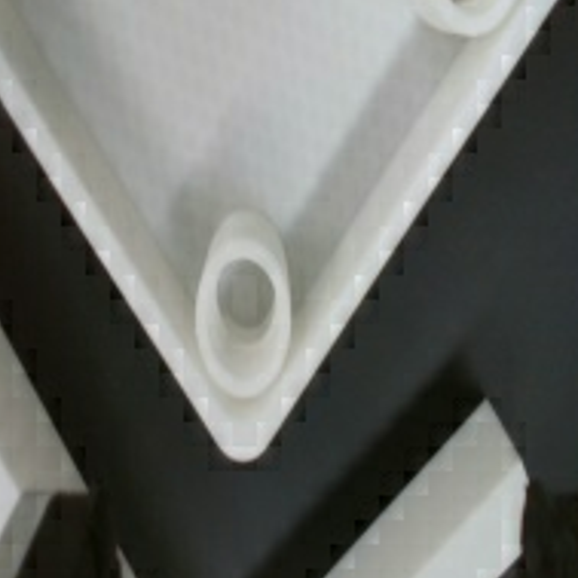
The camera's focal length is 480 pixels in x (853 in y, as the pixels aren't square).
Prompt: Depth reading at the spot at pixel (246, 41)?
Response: 17.8cm

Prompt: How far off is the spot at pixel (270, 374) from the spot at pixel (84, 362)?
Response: 8.1cm

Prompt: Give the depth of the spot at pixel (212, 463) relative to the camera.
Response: 20.9cm

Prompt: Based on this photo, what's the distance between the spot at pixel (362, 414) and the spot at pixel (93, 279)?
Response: 11.5cm

